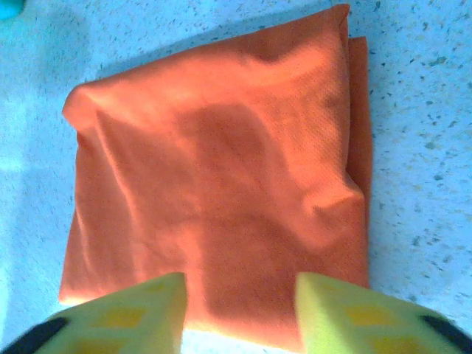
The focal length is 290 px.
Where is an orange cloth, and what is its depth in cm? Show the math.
Pixel: (218, 147)
Edge pixels: (213, 331), (219, 42)
Apparent size = √((219 - 213)² + (331 - 42)²) = 289 px
Actual size ≈ 16.9 cm
Distance = focal length × actual size / apparent size = 290 × 16.9 / 289 = 17.0 cm
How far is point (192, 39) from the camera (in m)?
0.225
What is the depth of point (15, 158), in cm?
36.3
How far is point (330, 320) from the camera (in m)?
0.062
